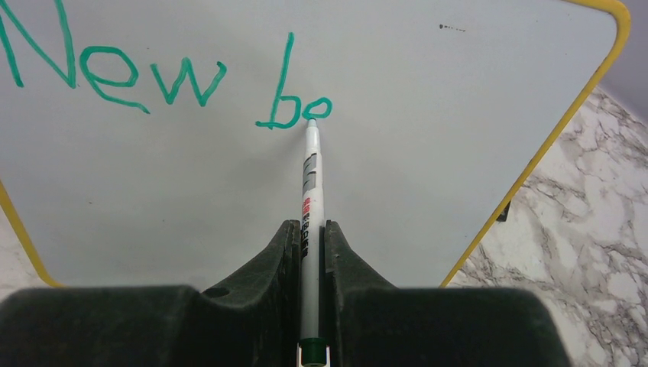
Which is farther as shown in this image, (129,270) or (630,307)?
(630,307)

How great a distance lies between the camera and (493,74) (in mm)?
187

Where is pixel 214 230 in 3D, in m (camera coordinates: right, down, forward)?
(-0.083, 0.033, 0.243)

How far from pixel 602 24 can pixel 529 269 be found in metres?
0.33

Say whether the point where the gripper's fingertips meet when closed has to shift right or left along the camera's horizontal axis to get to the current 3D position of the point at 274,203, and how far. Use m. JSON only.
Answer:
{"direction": "left", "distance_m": 0.031}

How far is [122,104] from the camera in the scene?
0.579 ft

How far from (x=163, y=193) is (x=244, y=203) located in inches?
2.07

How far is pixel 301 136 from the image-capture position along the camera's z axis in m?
0.20

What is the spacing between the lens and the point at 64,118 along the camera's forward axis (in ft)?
0.59

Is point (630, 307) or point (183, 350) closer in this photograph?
point (183, 350)

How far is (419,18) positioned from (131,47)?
142 mm

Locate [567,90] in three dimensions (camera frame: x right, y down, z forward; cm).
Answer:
(14.5, -5.8, 19.8)

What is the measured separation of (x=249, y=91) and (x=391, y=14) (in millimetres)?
83

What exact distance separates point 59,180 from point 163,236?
0.238ft

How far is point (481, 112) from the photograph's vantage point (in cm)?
20.2

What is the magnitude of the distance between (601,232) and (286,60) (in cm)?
51.7

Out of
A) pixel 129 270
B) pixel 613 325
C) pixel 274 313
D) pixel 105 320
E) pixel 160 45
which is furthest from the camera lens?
pixel 613 325

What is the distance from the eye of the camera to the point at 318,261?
123mm

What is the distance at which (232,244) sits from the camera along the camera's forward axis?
0.26 m

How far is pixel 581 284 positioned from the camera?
1.420ft

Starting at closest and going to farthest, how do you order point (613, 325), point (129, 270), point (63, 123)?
point (63, 123) → point (129, 270) → point (613, 325)

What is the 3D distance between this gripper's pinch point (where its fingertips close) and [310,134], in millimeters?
60

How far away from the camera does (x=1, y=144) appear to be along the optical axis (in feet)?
0.60

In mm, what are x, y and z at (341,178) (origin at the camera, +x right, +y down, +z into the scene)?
(10, -5, 225)

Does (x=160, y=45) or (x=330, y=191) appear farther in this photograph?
(x=330, y=191)

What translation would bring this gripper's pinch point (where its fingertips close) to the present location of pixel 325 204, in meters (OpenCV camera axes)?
(0.005, -0.006, 0.089)

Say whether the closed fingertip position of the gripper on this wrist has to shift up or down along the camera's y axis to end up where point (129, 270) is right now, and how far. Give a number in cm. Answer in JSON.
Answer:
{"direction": "down", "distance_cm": 4.8}
